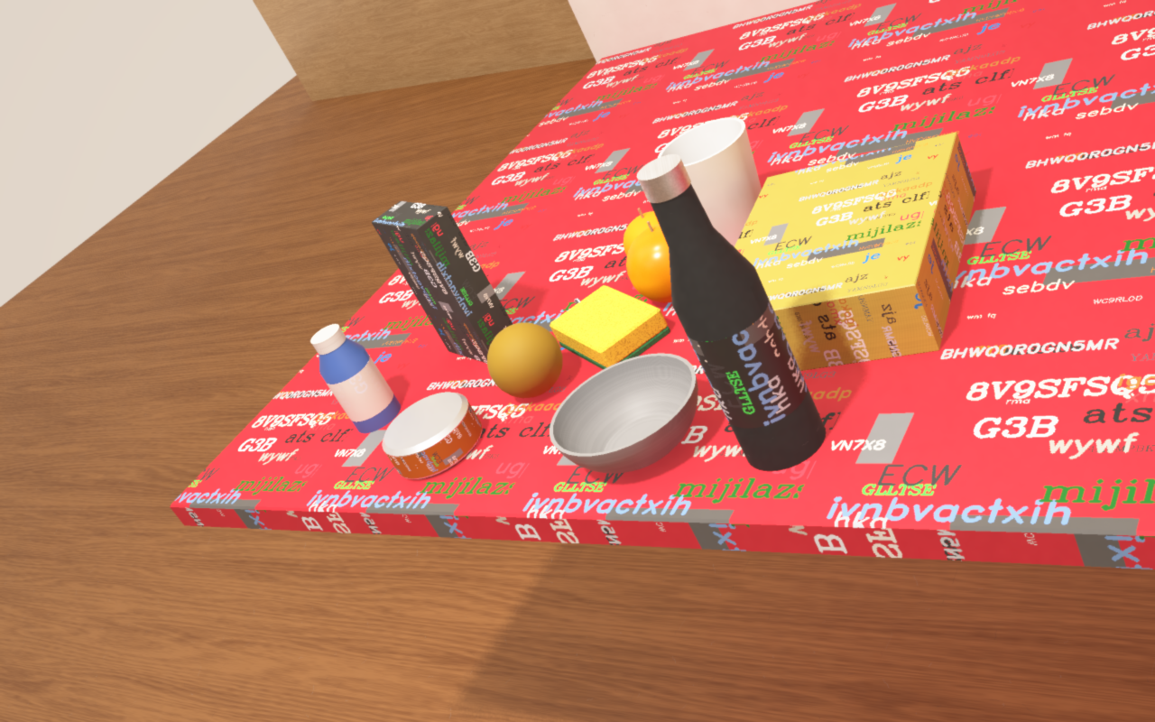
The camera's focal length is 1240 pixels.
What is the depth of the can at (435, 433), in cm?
105.9
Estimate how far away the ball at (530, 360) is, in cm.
107.5
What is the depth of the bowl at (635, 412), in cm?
95.8
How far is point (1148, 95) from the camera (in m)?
1.060
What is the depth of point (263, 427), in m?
1.310
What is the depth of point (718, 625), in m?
1.765
